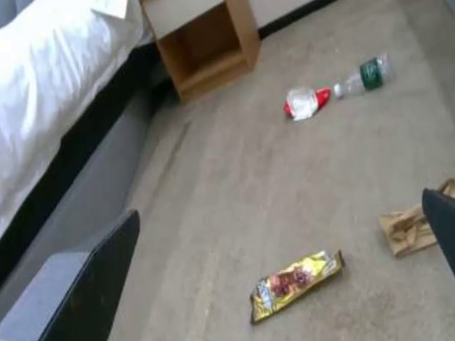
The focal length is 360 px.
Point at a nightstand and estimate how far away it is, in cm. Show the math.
Location: (197, 11)
Opposite edges: (155, 39), (247, 2)
Size in pixels = sqrt((247 - 155)**2 + (39 - 2)**2) = 99 px
Real size ~ 47.8 cm
Distance = focal length * real size / size in pixels = 360 * 47.8 / 99 = 173.8 cm
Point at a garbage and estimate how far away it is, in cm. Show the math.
Location: (303, 102)
Opposite edges: (284, 104), (324, 104)
Size in pixels = 324 - 284 = 40 px
Real size ~ 13.3 cm
Distance = focal length * real size / size in pixels = 360 * 13.3 / 40 = 119.7 cm
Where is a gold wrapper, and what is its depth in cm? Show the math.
Location: (283, 287)
Opposite edges: (252, 305), (340, 252)
Size in pixels = sqrt((340 - 252)**2 + (305 - 252)**2) = 103 px
Real size ~ 20.1 cm
Distance = focal length * real size / size in pixels = 360 * 20.1 / 103 = 70.3 cm
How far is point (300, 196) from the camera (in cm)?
92.5
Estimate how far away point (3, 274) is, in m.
0.92
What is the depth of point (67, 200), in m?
1.14
